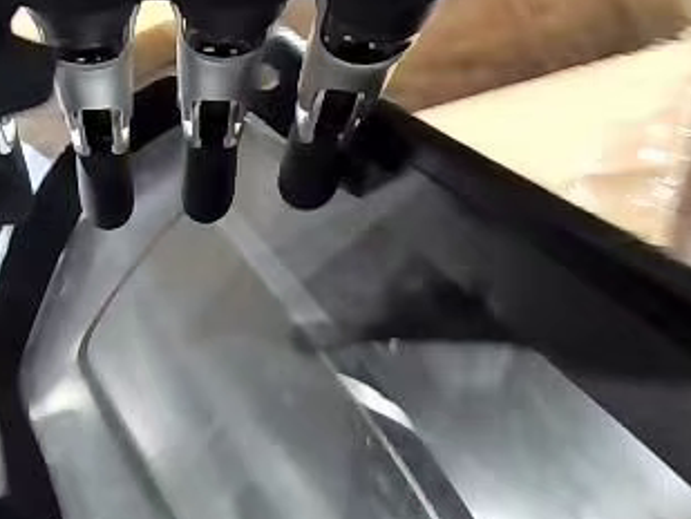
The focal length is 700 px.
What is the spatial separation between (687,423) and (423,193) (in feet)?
0.222

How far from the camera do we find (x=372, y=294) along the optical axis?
0.584 feet

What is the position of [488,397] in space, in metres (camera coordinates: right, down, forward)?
(0.028, 0.028, 0.150)

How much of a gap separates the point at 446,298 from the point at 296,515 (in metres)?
0.063

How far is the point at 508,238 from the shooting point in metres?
0.151

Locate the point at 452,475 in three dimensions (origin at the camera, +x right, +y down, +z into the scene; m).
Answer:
(0.021, 0.044, 0.150)

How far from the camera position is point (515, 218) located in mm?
147

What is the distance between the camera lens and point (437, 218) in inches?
6.46

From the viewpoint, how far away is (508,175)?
0.148 meters

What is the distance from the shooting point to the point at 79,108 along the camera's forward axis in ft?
0.466

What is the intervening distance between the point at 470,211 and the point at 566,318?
0.030 metres

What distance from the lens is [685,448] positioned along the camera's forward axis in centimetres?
12.5

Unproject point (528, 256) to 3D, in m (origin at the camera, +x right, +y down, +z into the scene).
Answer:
(0.033, 0.000, 0.148)

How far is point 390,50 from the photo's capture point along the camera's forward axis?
127 mm

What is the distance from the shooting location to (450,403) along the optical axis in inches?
6.16
